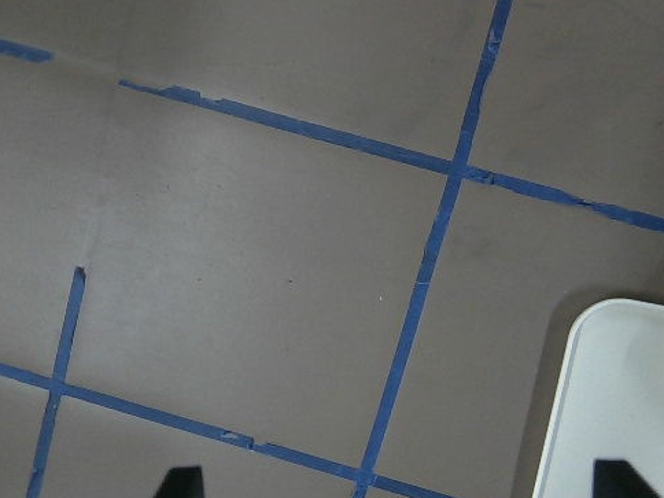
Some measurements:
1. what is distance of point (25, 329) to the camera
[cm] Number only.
48.9
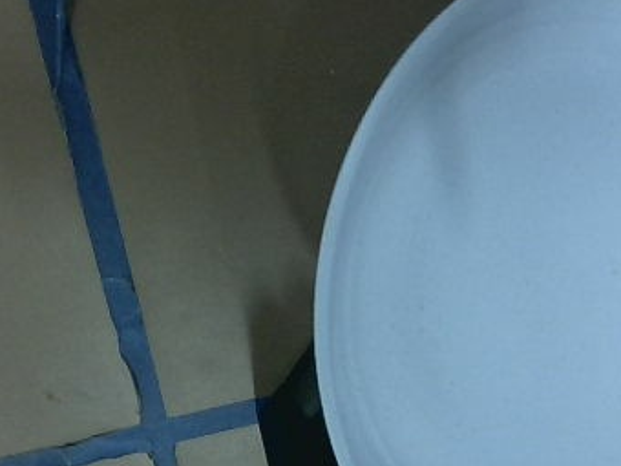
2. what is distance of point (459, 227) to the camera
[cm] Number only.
25.0
